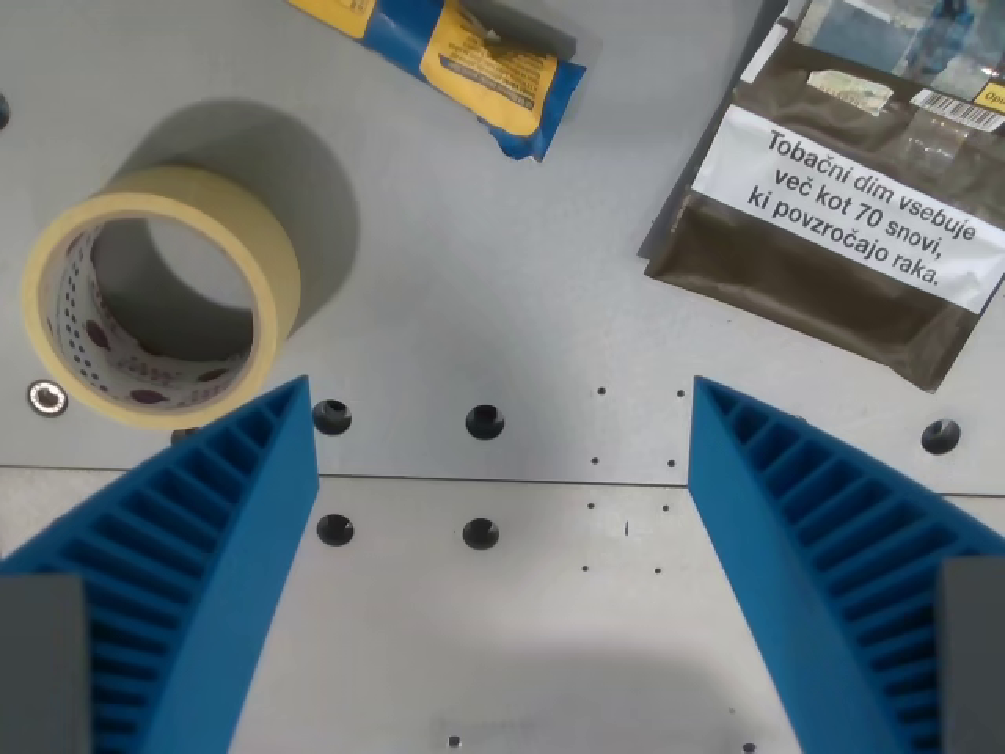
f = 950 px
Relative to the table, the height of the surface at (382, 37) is 31mm.
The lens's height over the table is 392mm.
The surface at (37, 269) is 52mm above the table.
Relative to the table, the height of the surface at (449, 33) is 32mm.
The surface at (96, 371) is 40mm above the table.
